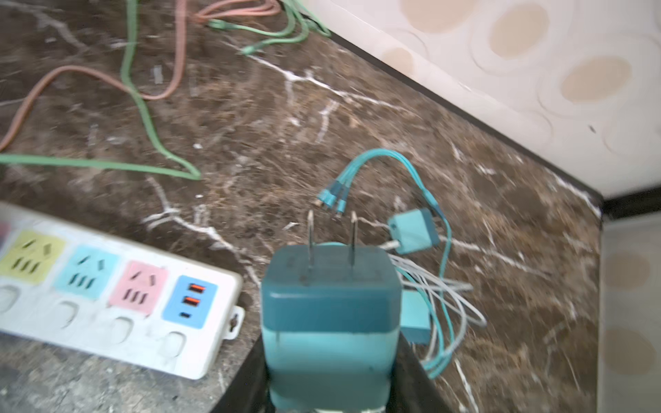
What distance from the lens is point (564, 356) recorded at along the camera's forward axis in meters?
0.277

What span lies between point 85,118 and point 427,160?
0.407m

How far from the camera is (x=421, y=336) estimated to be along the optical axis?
225 mm

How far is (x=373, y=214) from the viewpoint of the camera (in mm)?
282

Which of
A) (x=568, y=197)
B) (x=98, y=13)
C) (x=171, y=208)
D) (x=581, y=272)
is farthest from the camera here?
(x=568, y=197)

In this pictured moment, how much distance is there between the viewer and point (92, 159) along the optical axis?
23.8cm

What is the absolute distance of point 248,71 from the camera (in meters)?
0.305

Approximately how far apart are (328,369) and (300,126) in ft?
0.887

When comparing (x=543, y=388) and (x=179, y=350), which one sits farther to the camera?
(x=543, y=388)

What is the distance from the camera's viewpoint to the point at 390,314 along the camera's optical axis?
0.064 meters

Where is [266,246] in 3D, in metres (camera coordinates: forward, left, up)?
(0.247, 0.067, -0.041)

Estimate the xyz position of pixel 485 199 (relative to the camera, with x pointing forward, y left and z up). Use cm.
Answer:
(32.1, -21.8, 0.7)

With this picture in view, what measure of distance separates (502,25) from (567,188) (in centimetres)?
25.1

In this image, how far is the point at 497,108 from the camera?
366 millimetres

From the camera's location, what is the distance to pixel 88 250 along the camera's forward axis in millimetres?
190

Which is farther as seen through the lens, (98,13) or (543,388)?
(98,13)

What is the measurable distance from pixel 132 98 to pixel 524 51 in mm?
485

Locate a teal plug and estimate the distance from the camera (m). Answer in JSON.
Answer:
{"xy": [331, 285], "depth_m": 0.064}
